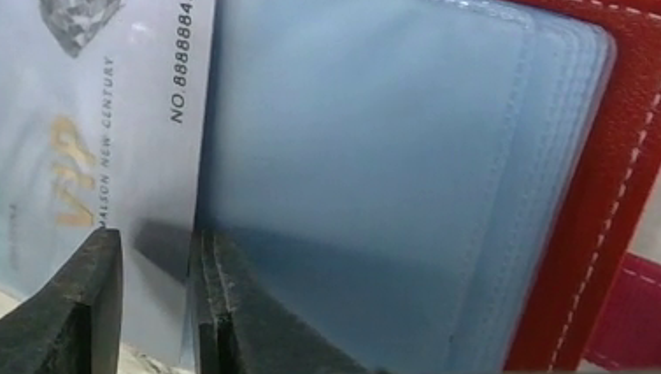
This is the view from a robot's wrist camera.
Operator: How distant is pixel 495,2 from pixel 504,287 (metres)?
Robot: 0.045m
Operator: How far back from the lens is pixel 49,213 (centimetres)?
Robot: 16.2cm
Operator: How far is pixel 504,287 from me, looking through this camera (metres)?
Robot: 0.130m
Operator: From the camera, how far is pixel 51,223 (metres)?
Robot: 0.163m
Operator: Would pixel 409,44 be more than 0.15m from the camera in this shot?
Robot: no
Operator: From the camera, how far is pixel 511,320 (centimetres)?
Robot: 13.2cm
